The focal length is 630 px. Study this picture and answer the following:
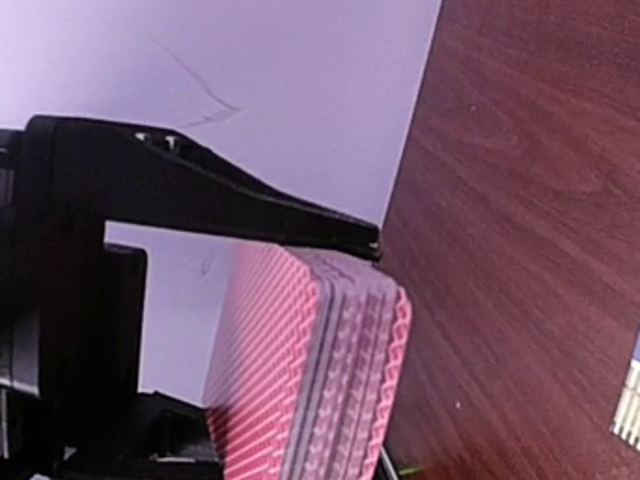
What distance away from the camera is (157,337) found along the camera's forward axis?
2.120 ft

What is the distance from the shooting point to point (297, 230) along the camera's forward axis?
0.148 metres

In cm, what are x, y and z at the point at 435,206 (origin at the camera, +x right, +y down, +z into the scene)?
(8.7, -2.5, 47.3)

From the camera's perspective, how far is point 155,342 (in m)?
0.648

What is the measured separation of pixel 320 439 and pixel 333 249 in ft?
0.169

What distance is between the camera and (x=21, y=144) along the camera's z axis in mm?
137

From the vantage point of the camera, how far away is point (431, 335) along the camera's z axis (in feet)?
1.488

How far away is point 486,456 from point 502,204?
15.5 cm

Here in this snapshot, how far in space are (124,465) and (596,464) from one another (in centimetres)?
22.1

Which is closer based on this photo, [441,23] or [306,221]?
[306,221]

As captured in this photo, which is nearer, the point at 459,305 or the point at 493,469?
the point at 493,469

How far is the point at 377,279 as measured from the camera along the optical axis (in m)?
0.116

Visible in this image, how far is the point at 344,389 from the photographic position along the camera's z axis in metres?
0.113

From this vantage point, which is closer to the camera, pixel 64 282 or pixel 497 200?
pixel 64 282

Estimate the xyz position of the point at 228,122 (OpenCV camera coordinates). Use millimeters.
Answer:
(-82, -106, 561)

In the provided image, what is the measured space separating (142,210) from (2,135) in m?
0.041

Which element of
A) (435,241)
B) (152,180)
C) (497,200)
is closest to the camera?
(152,180)

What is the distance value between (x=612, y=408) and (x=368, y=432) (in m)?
0.204

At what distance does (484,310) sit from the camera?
1.285 ft

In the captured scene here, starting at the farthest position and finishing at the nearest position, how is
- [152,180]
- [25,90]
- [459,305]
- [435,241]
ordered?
[25,90] → [435,241] → [459,305] → [152,180]

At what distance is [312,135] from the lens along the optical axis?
0.574 metres

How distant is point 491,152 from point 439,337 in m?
0.135

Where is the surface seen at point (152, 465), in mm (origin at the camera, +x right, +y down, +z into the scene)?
(-45, 60, 158)
